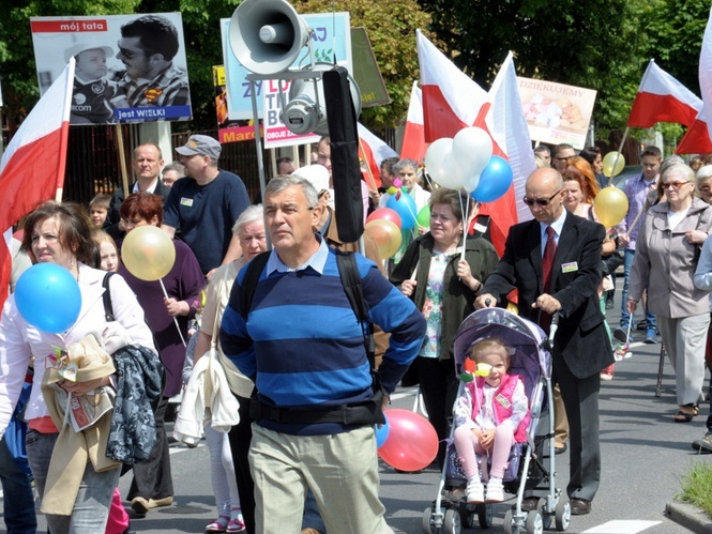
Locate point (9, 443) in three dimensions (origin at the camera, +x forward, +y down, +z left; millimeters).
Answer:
(6991, 901, 1769)

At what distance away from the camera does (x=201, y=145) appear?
1046cm

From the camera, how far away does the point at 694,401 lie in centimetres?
1092

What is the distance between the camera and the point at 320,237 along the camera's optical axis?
551 centimetres

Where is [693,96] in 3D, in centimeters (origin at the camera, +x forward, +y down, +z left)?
(1509, -187, -370)

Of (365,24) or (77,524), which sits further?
(365,24)

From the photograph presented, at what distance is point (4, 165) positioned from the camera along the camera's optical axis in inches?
281

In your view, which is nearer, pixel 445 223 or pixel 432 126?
pixel 445 223

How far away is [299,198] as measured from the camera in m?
5.38

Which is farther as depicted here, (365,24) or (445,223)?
(365,24)

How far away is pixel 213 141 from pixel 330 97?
4.40 meters

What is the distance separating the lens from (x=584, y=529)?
7.63 metres

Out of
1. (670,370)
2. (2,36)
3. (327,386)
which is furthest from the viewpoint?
(2,36)

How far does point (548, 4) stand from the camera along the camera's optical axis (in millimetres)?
35269

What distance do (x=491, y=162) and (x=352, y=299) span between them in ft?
13.4

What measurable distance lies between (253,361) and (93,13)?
15.6 meters

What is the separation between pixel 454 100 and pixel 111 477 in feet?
20.4

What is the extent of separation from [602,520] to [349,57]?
263 inches

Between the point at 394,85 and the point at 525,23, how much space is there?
1184cm

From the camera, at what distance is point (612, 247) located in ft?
36.9

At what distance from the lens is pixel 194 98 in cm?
2597

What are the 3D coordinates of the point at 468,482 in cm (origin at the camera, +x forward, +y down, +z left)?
(721, 113, -59)

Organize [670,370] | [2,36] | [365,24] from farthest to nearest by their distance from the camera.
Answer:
[365,24]
[2,36]
[670,370]
